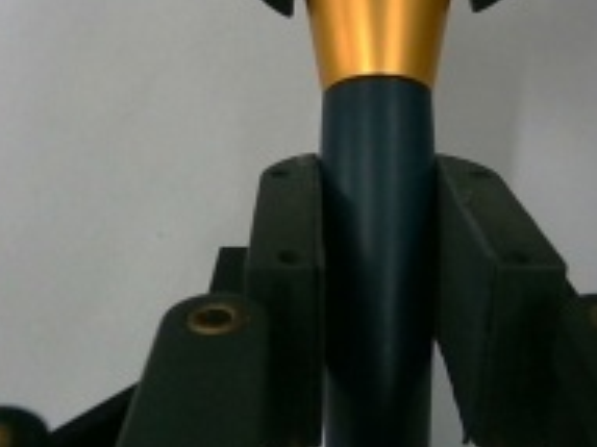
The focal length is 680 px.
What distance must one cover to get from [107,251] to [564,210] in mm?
99

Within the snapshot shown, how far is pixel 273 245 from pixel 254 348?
15mm

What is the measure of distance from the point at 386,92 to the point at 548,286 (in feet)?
0.11

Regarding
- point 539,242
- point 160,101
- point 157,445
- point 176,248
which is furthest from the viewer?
point 160,101

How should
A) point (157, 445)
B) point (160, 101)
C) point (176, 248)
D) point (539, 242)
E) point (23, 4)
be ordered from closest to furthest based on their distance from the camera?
1. point (157, 445)
2. point (539, 242)
3. point (176, 248)
4. point (160, 101)
5. point (23, 4)

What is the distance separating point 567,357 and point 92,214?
0.394 feet

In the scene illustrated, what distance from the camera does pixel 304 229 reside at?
3.12 inches

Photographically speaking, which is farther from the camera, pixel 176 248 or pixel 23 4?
pixel 23 4

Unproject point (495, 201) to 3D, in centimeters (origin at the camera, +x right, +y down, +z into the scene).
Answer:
(2.5, -0.3, 8.4)

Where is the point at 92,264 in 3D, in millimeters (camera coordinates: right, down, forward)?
(-45, 9, 152)

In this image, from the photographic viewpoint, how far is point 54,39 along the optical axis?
0.630ft

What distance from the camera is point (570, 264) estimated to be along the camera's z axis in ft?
0.44

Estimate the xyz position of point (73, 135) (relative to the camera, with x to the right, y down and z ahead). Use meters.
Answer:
(-0.057, -0.022, 0.172)

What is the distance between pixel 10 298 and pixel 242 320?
0.10 metres

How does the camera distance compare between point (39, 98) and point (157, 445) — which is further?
point (39, 98)

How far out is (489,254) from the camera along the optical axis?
7.2 centimetres

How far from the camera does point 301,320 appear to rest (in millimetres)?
74

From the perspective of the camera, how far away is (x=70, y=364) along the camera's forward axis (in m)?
0.14

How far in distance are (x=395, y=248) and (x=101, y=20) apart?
14.1cm

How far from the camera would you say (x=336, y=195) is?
9.0 centimetres

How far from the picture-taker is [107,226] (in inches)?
6.17

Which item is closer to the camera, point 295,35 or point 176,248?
point 176,248

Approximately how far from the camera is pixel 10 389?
0.14 metres
